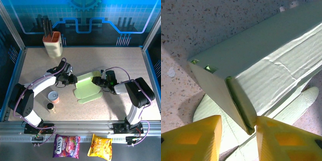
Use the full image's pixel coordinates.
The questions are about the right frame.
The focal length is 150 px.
To bring the fingertips to the paper box seen at (286, 65), the gripper must move 1.2 inches to the right, 1.3 inches up and 0.7 inches forward.
